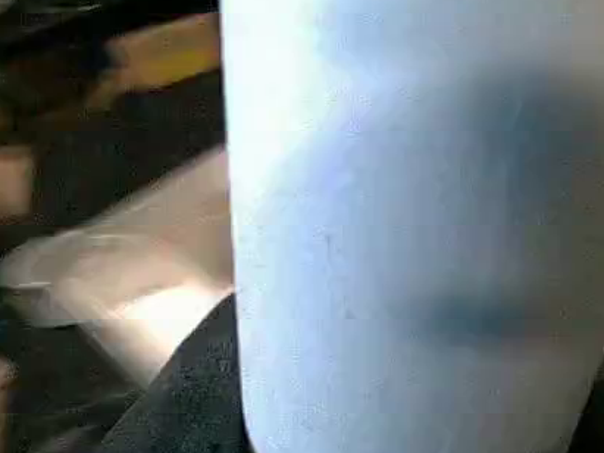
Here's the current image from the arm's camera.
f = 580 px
Q1. How far away does the spot at (96, 330) sit from the point where this was shot?
A1. roughly 0.330 m

Q2. Depth estimate for the spot at (144, 377), please.
A2. roughly 0.287 m

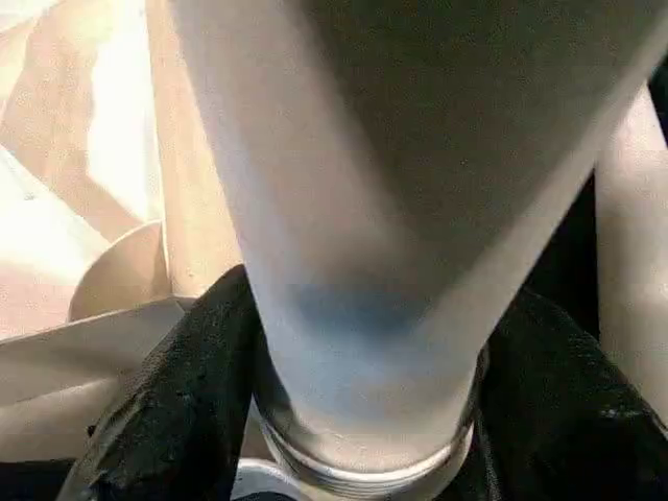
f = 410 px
Q3. How far away does the spot at (102, 477) sit from the point where this was shot?
A3. roughly 0.058 m

Q4. Depth estimate for the spot at (98, 479), please.
A4. roughly 0.058 m

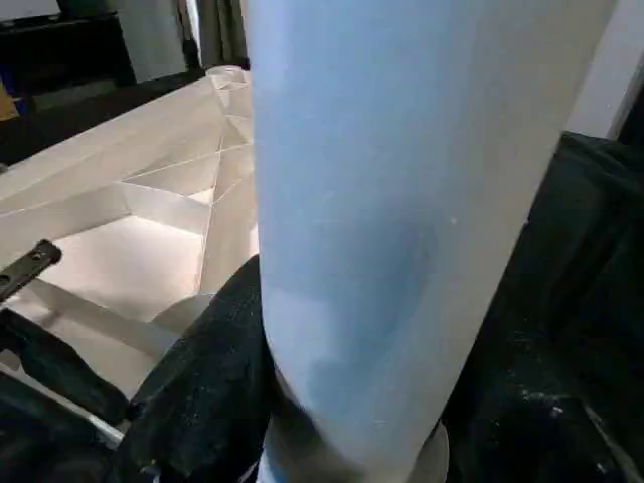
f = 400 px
Q5. How far away does the spot at (416, 180) sit from the point where this was shot?
A5. roughly 0.050 m

Q6. Depth estimate for the spot at (425, 176), please.
A6. roughly 0.049 m

